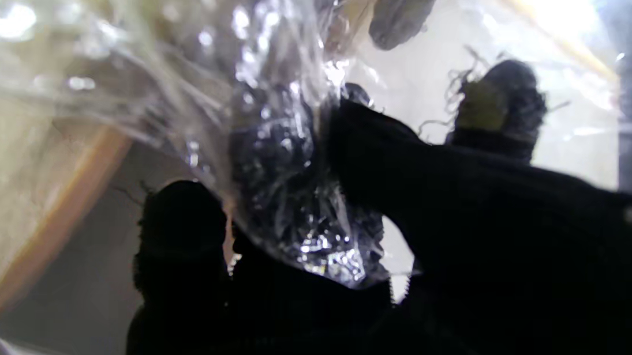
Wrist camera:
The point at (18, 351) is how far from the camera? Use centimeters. About 34.6 centimeters.
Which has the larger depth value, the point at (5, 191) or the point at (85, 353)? The point at (85, 353).
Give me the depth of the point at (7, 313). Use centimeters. About 35.3 centimeters.
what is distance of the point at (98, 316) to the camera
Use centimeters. About 37.6 centimeters.
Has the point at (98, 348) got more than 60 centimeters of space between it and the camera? No.
